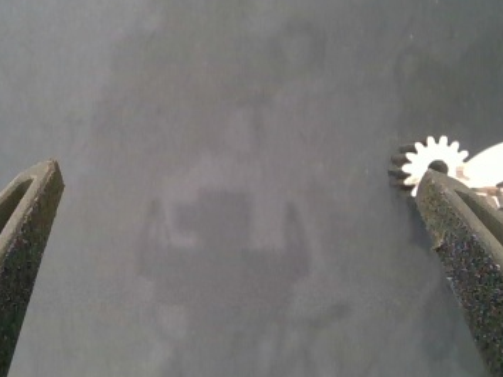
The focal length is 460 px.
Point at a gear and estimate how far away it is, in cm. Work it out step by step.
Location: (439, 157)
Endpoints: (397, 176), (460, 149)
Size in pixels = √((460 - 397)² + (176 - 149)²) = 69 px
Physical size ≈ 5.2 cm
Depth = focal length · physical size / size in pixels = 460 · 5.2 / 69 = 34.7 cm
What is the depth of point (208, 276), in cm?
37.6
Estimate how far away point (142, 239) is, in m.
0.38
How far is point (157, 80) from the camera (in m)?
0.37
